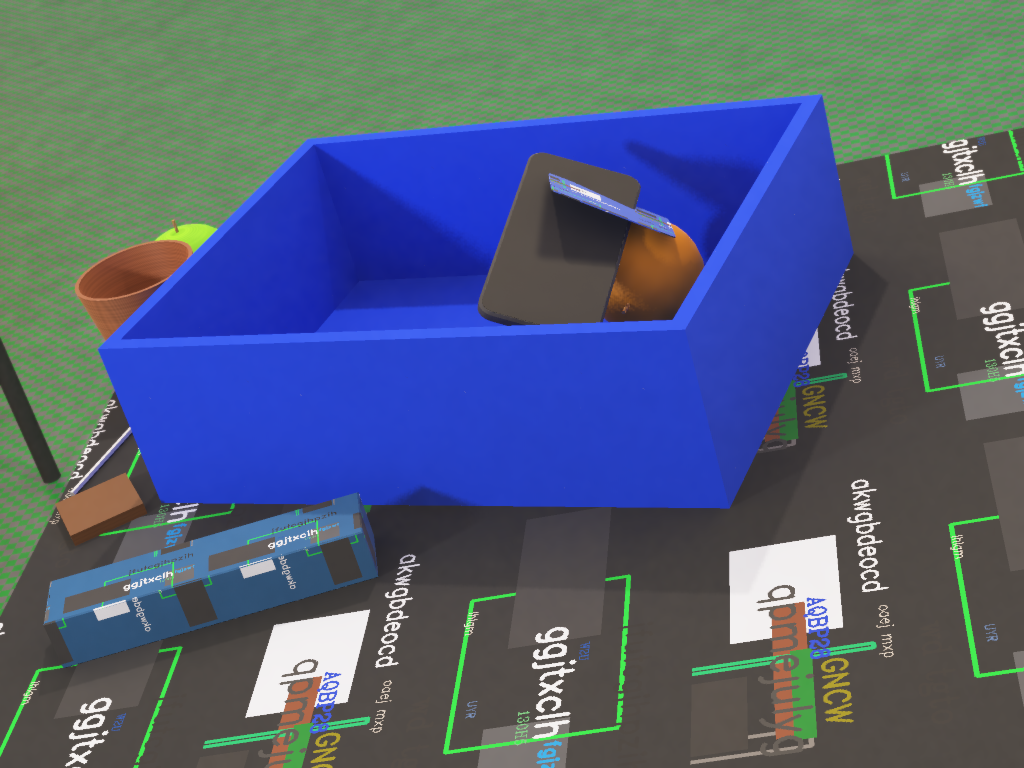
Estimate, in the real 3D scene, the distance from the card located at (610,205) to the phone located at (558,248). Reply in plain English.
Going straight from the card located at (610,205) to the phone located at (558,248) covers 5 cm.
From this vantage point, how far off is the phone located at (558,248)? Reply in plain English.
Seen from the camera, the phone located at (558,248) lies at a depth of 128 cm.
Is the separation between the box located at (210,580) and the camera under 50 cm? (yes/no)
no
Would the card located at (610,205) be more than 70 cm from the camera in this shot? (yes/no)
yes
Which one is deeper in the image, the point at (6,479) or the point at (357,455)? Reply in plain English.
Between the point at (357,455) and the point at (6,479), the object deeper in the scene is the point at (6,479).
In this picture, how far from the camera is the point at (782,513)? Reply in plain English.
Looking through the camera, the point at (782,513) is about 113 cm away.
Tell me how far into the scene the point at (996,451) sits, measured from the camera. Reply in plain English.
The estimated depth of the point at (996,451) from the camera is 113 cm.
